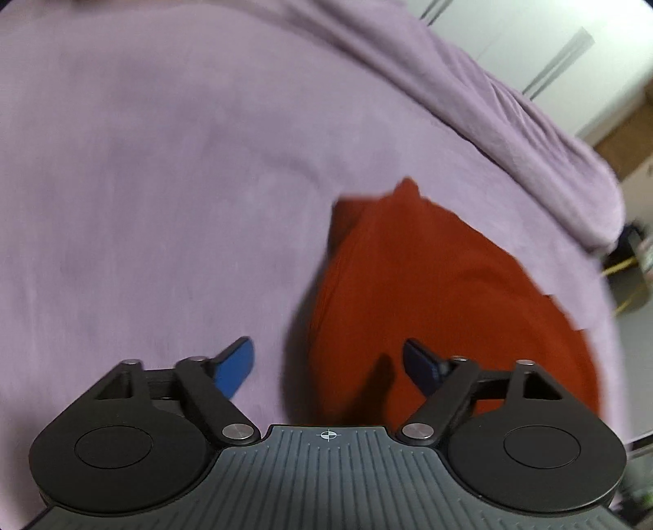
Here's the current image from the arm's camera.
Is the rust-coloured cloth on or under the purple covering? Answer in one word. On
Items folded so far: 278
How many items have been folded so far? So far, 278 items have been folded.
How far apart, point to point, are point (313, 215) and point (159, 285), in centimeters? 12.9
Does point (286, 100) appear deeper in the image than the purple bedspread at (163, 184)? yep
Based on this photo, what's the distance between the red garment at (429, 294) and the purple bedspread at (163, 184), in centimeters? 19.7
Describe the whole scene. A folded rust-red piece of fabric lies on a soft light purple blanket, which is bunched into a thick fold along its far edge. The two dark fingers of a gripper reach in from the bottom of the view. Part of a white surface and a patch of brown show in the background at the top right.
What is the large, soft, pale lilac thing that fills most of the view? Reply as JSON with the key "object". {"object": "blanket"}
